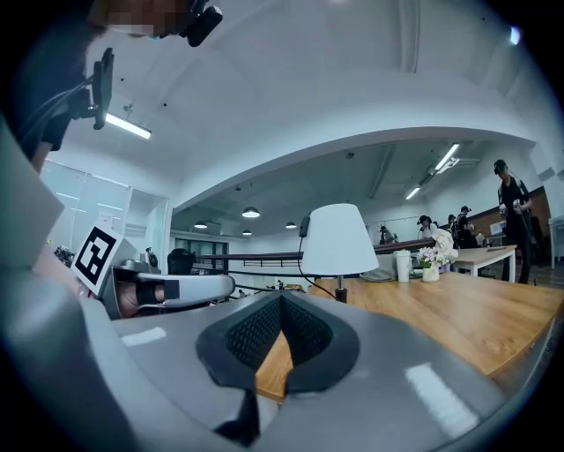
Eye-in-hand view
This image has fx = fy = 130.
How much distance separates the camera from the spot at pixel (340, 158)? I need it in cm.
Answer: 240.7 cm.
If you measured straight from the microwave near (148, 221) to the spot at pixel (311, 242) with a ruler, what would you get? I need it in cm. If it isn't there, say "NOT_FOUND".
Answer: NOT_FOUND
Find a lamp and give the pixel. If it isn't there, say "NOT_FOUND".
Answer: (339, 240)
